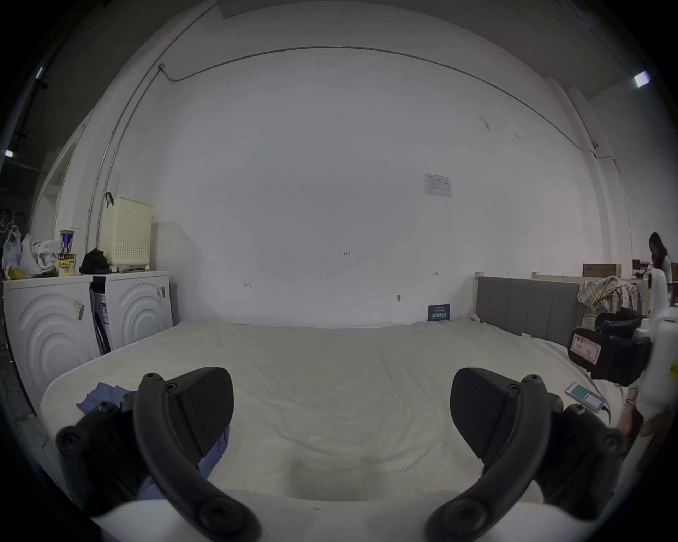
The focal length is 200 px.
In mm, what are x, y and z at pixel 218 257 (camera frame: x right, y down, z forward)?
(-816, -99, 1205)

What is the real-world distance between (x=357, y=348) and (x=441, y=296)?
2.512 feet

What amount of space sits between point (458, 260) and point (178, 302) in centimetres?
208.1

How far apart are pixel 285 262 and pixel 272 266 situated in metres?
0.086

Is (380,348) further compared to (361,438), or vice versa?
(380,348)

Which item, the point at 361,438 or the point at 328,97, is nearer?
the point at 361,438

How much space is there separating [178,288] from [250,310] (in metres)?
0.643

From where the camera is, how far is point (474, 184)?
1.263 metres

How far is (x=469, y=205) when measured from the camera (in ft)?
4.149

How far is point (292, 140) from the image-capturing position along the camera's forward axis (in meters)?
1.209

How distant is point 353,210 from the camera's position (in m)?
1.234

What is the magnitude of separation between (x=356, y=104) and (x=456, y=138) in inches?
34.09

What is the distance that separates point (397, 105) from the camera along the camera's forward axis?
1.224m

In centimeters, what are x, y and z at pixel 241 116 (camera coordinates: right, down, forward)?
(-79.9, -126.3, 118.5)

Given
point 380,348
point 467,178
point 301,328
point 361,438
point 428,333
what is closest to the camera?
point 361,438

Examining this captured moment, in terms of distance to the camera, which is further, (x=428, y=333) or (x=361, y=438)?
(x=428, y=333)

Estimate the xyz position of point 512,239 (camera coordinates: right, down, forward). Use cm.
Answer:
(146.7, -27.4, 128.5)

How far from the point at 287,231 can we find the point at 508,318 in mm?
1419

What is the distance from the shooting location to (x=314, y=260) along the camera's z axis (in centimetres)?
122.9

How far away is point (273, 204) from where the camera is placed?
3.983 feet

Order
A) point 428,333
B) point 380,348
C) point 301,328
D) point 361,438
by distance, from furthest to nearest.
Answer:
point 301,328 > point 428,333 > point 380,348 > point 361,438

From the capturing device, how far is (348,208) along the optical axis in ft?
4.043

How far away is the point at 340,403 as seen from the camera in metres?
0.463
